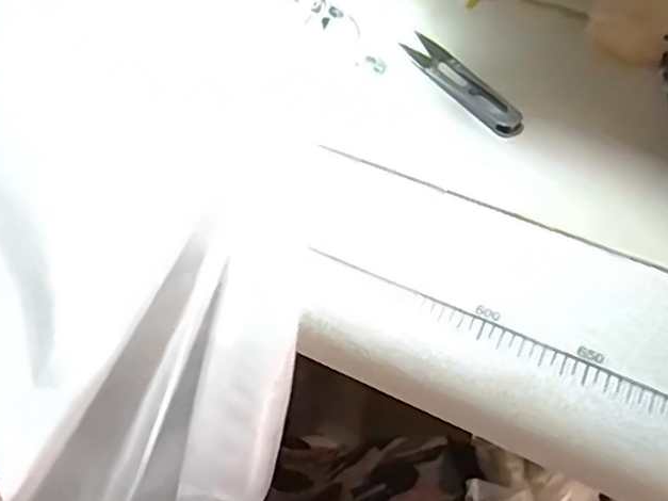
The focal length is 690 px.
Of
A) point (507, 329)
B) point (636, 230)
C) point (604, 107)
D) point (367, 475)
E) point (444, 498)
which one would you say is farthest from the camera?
point (367, 475)

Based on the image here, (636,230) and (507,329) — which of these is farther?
(636,230)

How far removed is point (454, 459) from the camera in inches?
20.54

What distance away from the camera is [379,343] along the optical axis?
0.34 meters

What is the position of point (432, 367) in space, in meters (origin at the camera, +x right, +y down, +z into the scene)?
(0.047, 0.056, 0.336)

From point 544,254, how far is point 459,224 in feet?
0.15

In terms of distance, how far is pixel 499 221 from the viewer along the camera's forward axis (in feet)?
1.24

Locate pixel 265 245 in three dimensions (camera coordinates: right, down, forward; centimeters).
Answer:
(-3.5, -0.2, 35.1)

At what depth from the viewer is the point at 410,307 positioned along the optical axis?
0.35 m

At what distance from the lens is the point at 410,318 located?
34.5cm

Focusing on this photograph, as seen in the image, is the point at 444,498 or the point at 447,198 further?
the point at 444,498

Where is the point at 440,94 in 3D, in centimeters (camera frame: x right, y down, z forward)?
(6.3, -9.3, 41.6)

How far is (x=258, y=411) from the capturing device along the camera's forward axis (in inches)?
14.06

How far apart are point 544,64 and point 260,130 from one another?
0.18 m

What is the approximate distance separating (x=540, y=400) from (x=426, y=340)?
5.8 cm

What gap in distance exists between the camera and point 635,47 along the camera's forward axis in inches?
17.04

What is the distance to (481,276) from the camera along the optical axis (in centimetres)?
35.5

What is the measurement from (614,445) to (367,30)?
28.4 centimetres

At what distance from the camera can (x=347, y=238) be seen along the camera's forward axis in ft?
1.19

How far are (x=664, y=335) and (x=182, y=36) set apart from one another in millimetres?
295

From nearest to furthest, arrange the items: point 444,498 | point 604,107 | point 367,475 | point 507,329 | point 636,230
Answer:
point 507,329 < point 636,230 < point 604,107 < point 444,498 < point 367,475

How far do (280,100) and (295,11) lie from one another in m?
0.09
